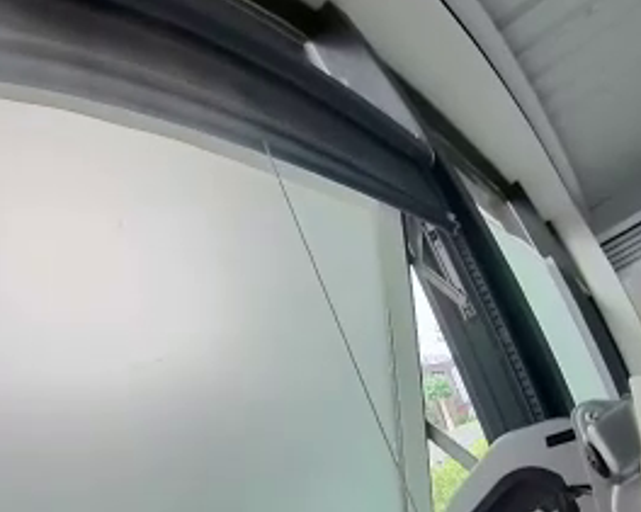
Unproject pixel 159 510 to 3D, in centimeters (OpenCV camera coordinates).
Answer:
(-17.7, 25.3, 30.6)

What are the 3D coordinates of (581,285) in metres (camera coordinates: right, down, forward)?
(2.133, 0.139, 2.613)

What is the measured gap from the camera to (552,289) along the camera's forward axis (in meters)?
1.764

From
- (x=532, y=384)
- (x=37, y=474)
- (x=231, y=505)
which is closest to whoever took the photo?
(x=37, y=474)

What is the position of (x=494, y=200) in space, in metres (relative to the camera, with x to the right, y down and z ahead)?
(1.025, -0.371, 2.113)

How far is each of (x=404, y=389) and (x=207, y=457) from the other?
0.393 metres

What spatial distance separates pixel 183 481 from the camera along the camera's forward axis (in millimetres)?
335

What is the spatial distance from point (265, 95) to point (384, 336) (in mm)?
438

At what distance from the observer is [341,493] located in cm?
47.0

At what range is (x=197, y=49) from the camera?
0.395 meters

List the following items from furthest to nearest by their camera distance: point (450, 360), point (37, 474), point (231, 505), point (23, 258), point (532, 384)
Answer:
point (450, 360) > point (532, 384) > point (231, 505) > point (23, 258) > point (37, 474)

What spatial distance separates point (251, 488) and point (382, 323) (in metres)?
0.379

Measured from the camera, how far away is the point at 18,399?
26.6 cm

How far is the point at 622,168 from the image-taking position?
2.972m

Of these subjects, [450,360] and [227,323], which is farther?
[450,360]

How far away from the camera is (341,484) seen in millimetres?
476

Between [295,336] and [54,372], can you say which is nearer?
[54,372]

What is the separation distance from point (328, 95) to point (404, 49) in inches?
41.42

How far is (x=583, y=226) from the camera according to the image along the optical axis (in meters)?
2.847

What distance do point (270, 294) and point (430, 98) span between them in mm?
1450

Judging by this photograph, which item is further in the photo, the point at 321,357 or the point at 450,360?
the point at 450,360

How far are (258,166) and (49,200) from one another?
0.283m

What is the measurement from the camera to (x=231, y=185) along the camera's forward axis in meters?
0.509
